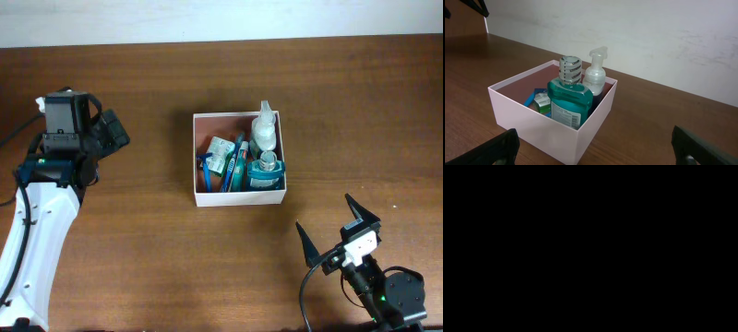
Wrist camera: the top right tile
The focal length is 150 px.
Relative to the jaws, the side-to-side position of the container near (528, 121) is 0.106 m to the left.
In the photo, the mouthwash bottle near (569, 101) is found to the left of the gripper.
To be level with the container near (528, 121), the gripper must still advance 0.127 m.
